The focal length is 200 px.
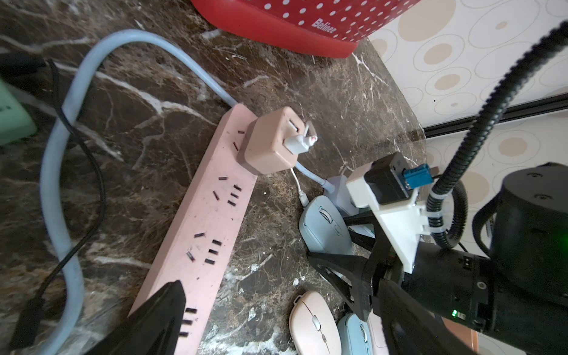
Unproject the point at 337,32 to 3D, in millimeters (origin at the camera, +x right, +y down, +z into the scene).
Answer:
(67, -171, 259)

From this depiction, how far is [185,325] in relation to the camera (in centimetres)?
12.9

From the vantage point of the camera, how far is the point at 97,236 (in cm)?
12.4

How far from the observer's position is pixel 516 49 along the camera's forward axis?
49.8cm

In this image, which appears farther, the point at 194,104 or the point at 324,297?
the point at 324,297

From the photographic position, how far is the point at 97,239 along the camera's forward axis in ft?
0.408

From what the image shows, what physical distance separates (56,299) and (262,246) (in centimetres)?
14.4

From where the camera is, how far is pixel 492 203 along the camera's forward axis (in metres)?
0.155

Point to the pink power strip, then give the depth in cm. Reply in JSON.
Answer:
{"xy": [207, 217], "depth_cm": 14.6}

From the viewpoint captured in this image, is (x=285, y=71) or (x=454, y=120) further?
(x=454, y=120)

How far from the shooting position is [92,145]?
127 millimetres

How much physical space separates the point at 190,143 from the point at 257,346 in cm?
18.8

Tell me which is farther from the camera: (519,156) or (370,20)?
(519,156)

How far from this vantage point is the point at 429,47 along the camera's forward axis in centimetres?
52.3

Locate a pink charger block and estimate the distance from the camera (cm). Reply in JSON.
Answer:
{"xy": [270, 141], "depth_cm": 14.3}

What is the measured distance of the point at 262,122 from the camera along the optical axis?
0.157m

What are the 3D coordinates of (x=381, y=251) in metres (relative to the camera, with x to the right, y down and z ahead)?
(0.095, 0.067, 0.200)

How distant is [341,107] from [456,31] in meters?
0.383

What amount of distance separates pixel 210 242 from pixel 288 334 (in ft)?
0.497
